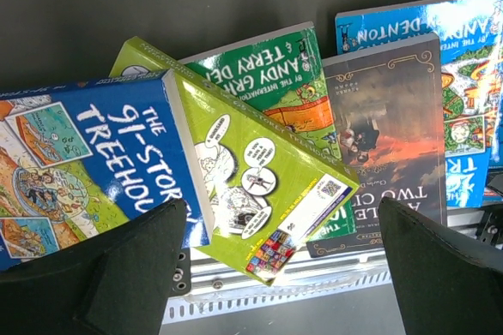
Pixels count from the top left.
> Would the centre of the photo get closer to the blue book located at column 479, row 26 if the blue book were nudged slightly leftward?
yes
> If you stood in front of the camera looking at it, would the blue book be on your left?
yes
